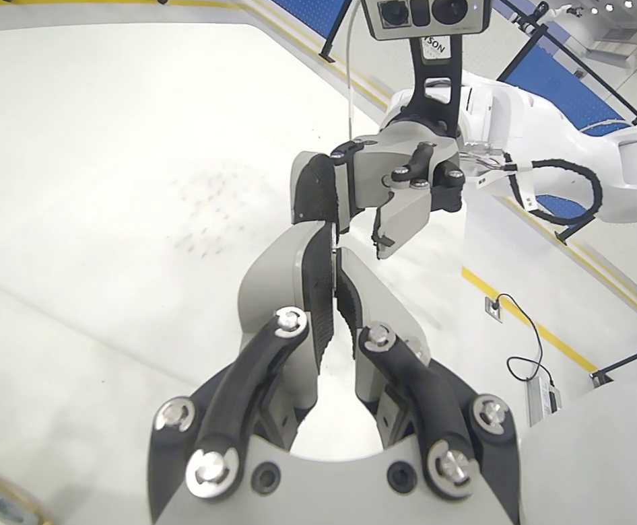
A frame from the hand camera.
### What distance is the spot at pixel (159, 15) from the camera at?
1.98 m

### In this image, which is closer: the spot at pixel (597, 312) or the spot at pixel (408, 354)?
the spot at pixel (408, 354)

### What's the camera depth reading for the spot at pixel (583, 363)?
1.97 m

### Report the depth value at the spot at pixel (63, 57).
0.33 m

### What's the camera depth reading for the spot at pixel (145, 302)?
0.23 m

